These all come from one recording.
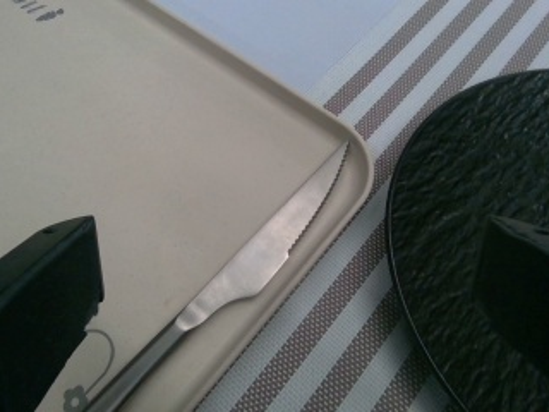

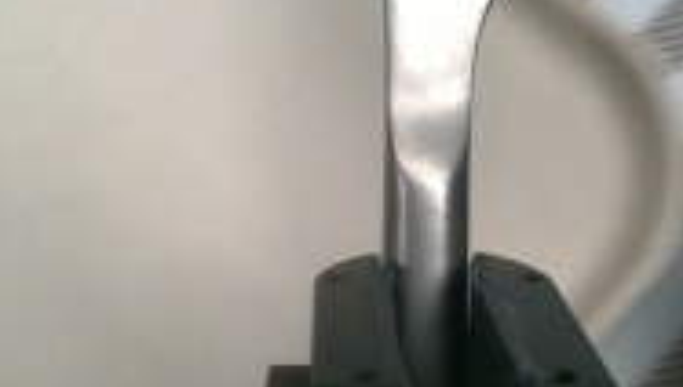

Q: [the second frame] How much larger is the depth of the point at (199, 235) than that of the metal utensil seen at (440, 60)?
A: Something like 2.7 inches.
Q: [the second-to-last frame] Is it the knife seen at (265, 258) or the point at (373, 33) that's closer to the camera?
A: That would be the knife seen at (265, 258).
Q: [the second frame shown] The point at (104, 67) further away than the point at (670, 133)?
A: Yes.
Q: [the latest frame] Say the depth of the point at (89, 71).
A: It's roughly 6.9 inches from the lens.
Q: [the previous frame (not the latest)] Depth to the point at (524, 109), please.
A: The camera is 8.1 inches from the point at (524, 109).
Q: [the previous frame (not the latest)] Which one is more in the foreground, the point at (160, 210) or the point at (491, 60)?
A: Going with the point at (160, 210).
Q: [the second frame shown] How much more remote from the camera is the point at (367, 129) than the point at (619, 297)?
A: By about 1.0 inches.
